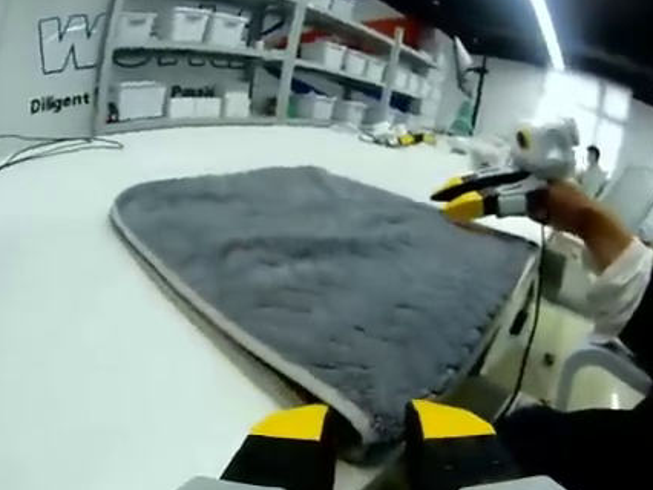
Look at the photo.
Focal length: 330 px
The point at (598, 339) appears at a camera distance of 29.6 cm.
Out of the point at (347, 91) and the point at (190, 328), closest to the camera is the point at (190, 328).
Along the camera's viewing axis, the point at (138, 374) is 12.8 cm out.
